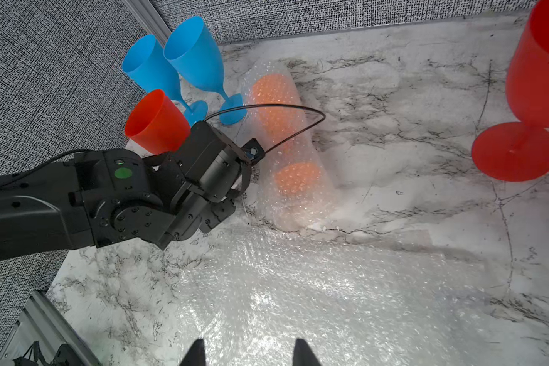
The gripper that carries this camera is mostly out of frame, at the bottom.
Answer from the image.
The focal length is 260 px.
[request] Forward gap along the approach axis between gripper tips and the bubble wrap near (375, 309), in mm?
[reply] 168 mm
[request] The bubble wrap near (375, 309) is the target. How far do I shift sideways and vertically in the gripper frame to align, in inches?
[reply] 6 in right, 6 in down
